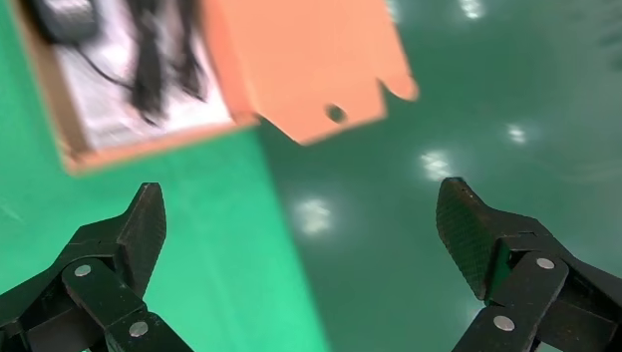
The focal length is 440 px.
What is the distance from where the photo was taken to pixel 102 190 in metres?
0.38

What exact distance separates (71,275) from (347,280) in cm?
45.7

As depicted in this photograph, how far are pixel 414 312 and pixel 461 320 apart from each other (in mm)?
95

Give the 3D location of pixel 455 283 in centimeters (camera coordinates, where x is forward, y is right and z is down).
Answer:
(64.2, 20.4, 15.4)

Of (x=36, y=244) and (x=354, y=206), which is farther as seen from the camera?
(x=354, y=206)

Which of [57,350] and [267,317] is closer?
[57,350]

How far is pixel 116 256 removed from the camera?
0.342ft

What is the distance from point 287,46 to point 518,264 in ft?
1.32

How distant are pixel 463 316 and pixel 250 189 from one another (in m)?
0.37

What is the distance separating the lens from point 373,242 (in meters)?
0.57

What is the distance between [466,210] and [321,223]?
15.52 inches

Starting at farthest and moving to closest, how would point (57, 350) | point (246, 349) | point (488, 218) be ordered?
point (246, 349)
point (488, 218)
point (57, 350)

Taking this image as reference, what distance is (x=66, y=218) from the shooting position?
0.36 meters

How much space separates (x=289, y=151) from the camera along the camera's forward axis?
515 mm

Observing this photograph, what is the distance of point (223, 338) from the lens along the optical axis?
0.42 m

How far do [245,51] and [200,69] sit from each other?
5.6 centimetres

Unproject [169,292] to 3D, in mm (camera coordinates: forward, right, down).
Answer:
(401, -133, 110)

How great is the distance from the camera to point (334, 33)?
1.642 feet

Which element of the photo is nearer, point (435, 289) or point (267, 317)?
point (267, 317)

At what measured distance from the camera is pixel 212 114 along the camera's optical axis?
46.0 centimetres

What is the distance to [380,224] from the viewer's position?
1.904 feet

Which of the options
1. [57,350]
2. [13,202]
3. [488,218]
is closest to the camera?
[57,350]

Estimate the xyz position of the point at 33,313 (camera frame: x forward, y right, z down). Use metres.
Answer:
(0.087, -0.059, 0.029)
